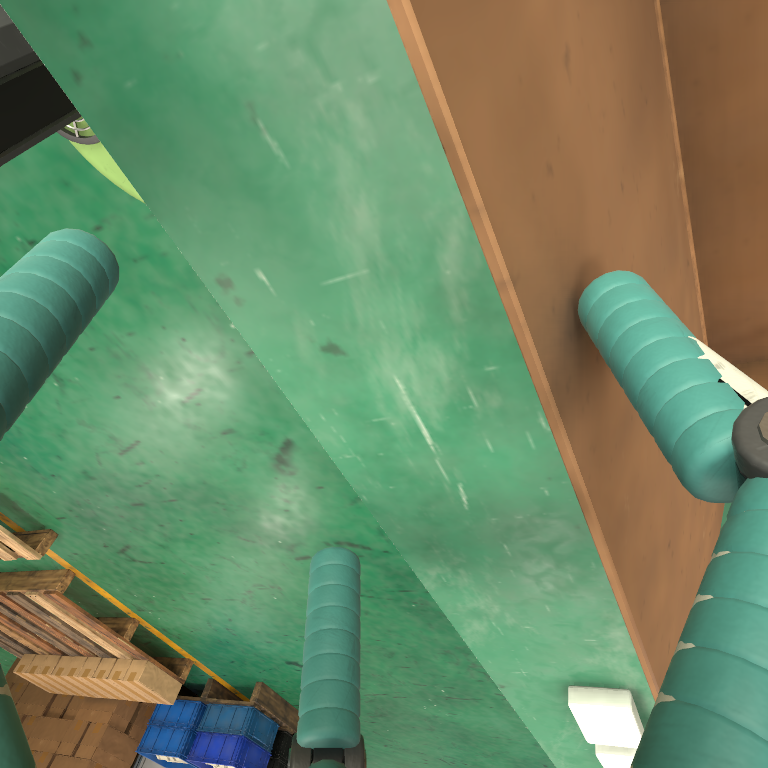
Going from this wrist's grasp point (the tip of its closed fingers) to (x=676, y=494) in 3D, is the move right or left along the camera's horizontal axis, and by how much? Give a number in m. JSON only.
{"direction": "right", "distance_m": 0.105}

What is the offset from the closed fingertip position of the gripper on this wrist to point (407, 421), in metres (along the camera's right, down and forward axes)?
(0.026, 0.026, 0.312)

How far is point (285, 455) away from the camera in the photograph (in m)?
1.845

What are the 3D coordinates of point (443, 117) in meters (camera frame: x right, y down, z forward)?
(0.008, -0.036, 0.079)

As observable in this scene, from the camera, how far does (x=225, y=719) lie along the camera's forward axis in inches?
133.91

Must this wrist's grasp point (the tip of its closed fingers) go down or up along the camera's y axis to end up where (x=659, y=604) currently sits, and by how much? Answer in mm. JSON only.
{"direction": "down", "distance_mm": 65}

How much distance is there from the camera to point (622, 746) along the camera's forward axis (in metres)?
0.727

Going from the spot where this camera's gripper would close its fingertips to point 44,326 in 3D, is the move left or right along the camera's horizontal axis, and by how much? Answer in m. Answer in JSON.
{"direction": "left", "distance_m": 0.040}

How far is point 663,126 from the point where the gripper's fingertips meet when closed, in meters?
0.122

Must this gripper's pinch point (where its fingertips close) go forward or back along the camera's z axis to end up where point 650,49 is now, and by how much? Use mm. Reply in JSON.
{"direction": "forward", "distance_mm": 25}

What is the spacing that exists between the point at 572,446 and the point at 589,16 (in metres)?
0.087

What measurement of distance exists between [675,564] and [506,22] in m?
0.175

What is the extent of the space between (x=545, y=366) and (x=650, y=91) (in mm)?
99

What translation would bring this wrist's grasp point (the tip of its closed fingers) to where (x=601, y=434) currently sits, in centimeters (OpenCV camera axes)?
(5.7, 0.9, 0.2)

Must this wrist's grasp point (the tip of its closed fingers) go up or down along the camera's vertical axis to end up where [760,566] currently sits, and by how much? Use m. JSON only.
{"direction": "down", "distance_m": 0.017}

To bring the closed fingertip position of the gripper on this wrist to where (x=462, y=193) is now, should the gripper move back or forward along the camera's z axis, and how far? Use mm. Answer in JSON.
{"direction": "back", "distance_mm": 43}

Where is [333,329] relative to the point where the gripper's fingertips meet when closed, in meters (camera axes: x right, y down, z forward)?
(-0.026, -0.039, 0.265)

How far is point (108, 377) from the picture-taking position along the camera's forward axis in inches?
69.72

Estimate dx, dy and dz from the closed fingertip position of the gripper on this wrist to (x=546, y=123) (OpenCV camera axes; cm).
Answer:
(3.7, -4.9, -2.6)

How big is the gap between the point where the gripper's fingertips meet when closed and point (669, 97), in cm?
13.2
